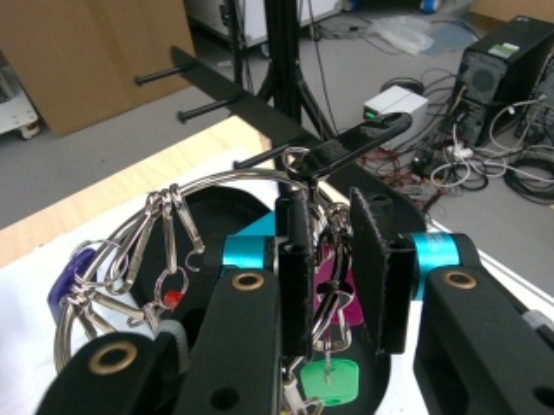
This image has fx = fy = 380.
Q: what is distance between the surface at x=478, y=57 and the surface at x=66, y=51
A. 72 centimeters
B. 156 centimeters
C. 340 centimeters
A: B. 156 centimeters
Q: Please report the distance between the lens and the surface at x=449, y=322.
A. 6 centimeters
B. 13 centimeters
A: A. 6 centimeters
Q: Camera distance of the surface at x=473, y=59?
A. 296 centimeters
B. 130 centimeters
C. 196 centimeters
A: B. 130 centimeters
Q: Less than 90 centimeters between the lens and the surface at x=66, y=51?
A. Yes
B. No
A: B. No
Q: depth from camera for the surface at x=362, y=223
A. 10 centimeters
B. 7 centimeters
C. 5 centimeters
D. 14 centimeters
A: A. 10 centimeters
Q: Distance between the surface at x=449, y=322 and the surface at x=362, y=223 please
A. 4 centimeters
B. 7 centimeters
A: A. 4 centimeters
